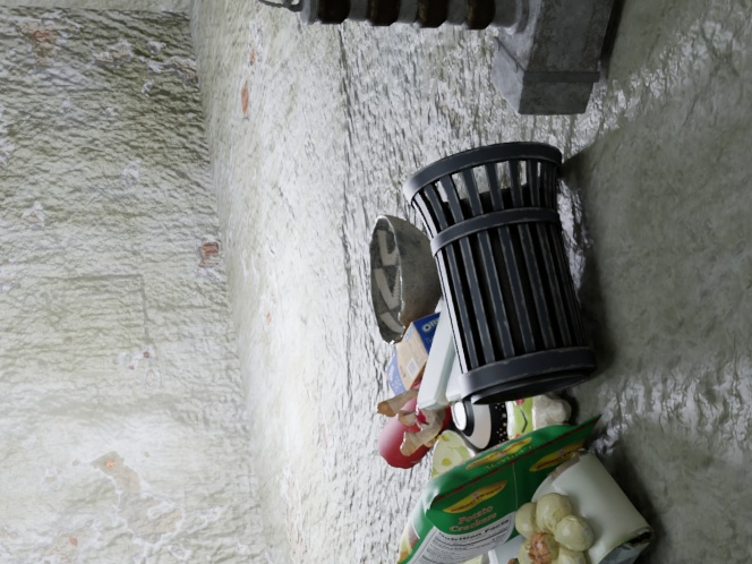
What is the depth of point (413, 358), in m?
1.410
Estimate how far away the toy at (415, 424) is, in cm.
133.7
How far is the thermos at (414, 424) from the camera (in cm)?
144.3
